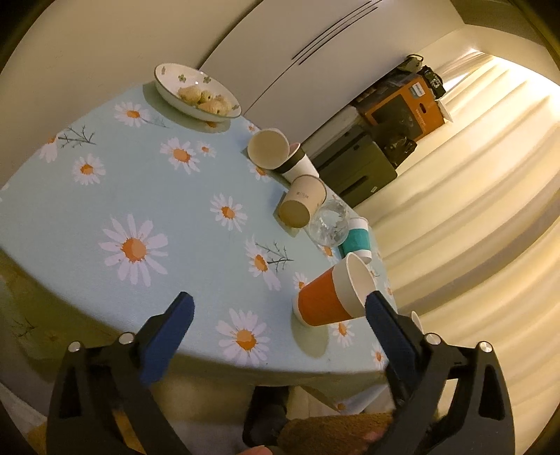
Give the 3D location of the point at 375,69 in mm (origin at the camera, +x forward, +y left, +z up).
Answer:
(1135, -697, 1213)

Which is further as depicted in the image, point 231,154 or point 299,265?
point 231,154

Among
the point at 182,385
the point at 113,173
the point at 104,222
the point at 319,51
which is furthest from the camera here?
the point at 319,51

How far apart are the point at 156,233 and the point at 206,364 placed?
0.422ft

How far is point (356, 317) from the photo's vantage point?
0.22 metres

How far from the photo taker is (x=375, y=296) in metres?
0.10

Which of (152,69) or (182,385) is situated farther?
(182,385)

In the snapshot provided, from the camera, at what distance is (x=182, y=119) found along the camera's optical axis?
0.30 meters

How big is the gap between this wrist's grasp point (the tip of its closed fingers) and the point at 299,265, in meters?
0.19

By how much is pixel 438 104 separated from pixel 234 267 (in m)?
1.71

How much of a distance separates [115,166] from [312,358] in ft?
1.05

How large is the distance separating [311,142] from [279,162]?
1386mm

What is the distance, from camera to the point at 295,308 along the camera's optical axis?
0.26 meters

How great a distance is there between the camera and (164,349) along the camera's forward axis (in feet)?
0.24

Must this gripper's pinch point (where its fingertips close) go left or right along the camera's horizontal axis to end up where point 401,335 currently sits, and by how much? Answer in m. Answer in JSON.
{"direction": "right", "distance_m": 0.049}

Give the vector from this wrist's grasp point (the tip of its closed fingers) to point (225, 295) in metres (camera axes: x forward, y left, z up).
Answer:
(0.074, 0.055, -0.026)

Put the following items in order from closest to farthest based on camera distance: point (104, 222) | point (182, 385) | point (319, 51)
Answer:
1. point (104, 222)
2. point (182, 385)
3. point (319, 51)

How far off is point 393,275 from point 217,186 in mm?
1113

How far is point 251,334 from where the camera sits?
19.9cm

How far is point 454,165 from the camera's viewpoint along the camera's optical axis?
3.184ft

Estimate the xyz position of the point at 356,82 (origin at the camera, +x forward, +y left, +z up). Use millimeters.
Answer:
(1235, -555, 1125)

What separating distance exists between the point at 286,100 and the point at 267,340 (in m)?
1.61

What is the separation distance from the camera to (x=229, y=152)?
13.64 inches

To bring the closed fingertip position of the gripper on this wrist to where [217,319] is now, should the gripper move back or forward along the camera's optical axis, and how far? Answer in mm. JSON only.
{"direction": "forward", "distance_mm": 53}

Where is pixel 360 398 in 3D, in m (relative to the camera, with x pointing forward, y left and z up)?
(0.437, -0.219, -0.449)

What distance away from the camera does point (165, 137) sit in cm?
25.1

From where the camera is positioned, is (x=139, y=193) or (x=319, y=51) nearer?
(x=139, y=193)
